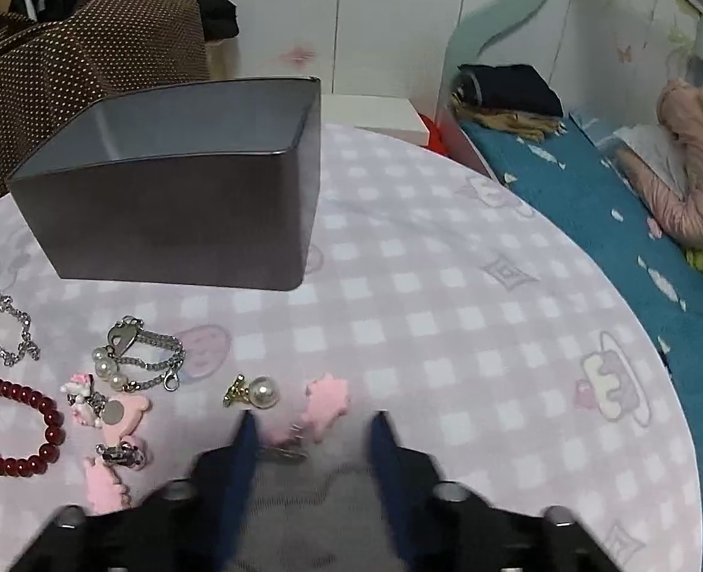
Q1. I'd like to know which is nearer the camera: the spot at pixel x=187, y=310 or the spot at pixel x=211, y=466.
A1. The spot at pixel x=211, y=466 is in front.

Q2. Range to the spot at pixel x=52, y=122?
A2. Looks like 422 mm.

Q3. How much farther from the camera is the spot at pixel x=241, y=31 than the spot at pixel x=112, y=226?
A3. The spot at pixel x=241, y=31 sits 844 mm further back.

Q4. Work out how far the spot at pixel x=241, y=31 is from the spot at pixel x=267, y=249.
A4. That's roughly 1210 mm.

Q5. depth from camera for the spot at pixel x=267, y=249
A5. Approximately 146 mm.

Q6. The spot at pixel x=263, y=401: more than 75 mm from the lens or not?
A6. Yep.

